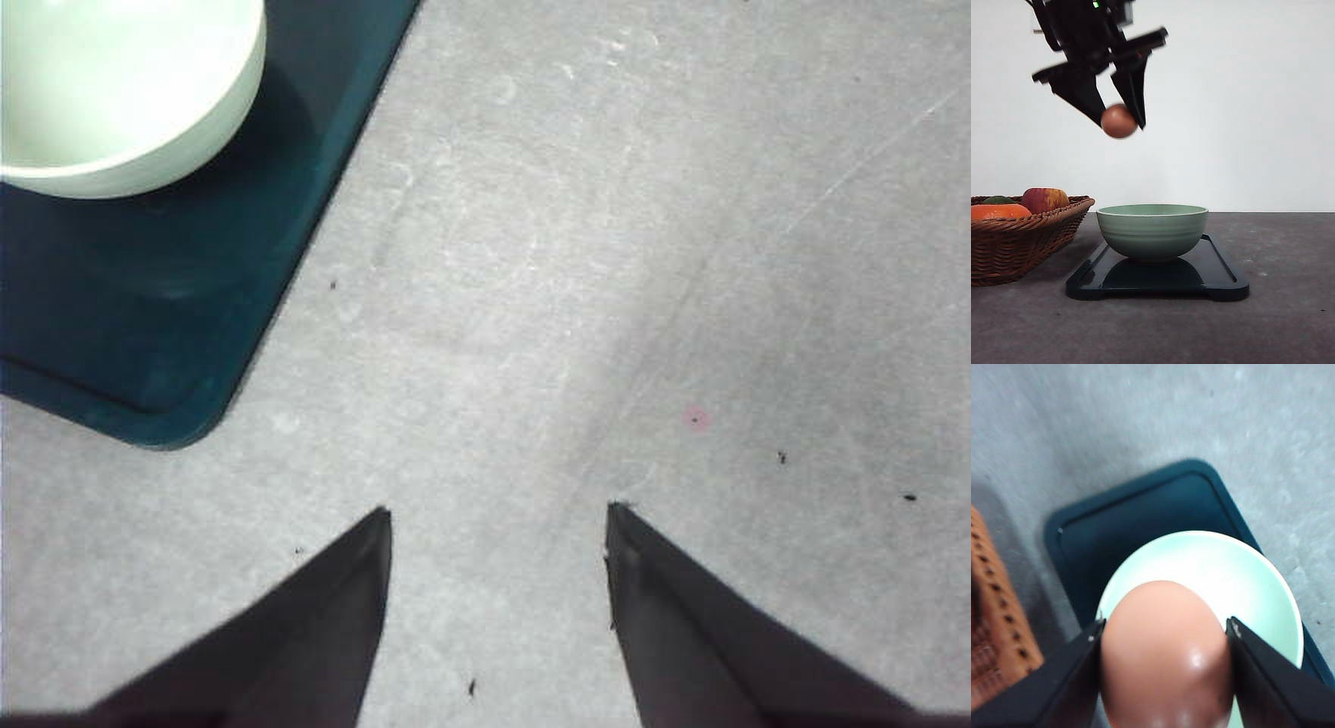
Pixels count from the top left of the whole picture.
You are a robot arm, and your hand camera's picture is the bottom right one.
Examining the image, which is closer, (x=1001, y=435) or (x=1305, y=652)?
(x=1305, y=652)

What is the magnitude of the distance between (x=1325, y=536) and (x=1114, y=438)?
8.50 inches

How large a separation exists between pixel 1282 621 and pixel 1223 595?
2.00 inches

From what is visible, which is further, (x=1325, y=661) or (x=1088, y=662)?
(x=1325, y=661)

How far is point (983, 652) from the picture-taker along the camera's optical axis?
25.9 cm

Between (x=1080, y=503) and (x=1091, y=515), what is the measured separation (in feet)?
0.046

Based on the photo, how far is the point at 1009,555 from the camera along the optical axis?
0.944ft

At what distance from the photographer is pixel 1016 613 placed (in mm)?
218

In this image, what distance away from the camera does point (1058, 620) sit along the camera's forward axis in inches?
10.94

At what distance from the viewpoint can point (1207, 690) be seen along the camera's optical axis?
9.8cm

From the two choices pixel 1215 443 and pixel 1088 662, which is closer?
pixel 1088 662

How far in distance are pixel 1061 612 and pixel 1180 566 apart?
10.2 centimetres

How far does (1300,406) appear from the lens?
0.346m

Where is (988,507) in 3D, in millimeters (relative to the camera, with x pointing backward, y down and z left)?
(-297, -32, 137)

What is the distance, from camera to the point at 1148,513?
0.303 metres

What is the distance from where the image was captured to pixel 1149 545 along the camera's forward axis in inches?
9.33

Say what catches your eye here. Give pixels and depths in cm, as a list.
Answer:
- bowl (1244,584): 26.2 cm
- egg (1166,656): 9.8 cm

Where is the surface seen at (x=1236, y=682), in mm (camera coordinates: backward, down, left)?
(-109, 44, -27)
